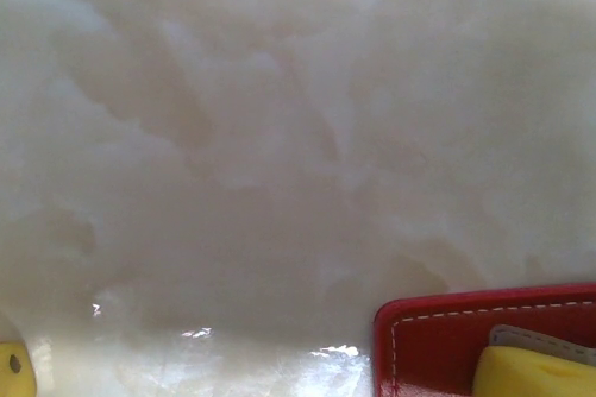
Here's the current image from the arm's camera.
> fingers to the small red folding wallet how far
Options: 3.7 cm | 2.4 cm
3.7 cm
